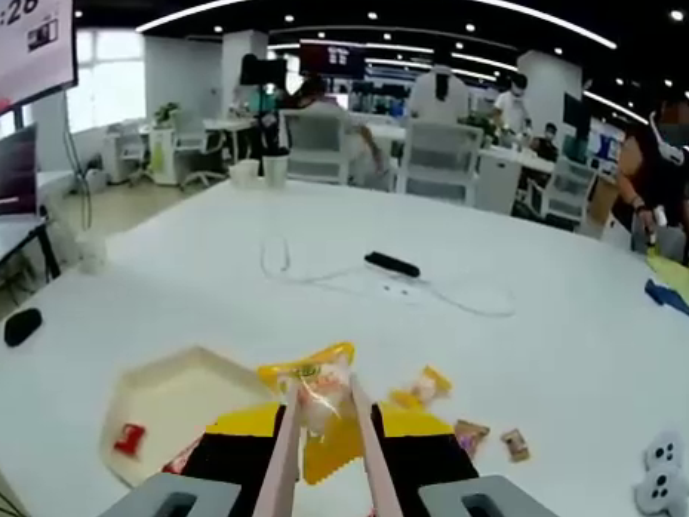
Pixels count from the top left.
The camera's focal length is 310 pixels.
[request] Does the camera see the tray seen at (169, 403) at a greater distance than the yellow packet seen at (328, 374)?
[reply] yes
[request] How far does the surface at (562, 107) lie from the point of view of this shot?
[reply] around 3.81 metres
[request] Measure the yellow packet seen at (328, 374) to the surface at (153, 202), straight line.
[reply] around 3.65 metres
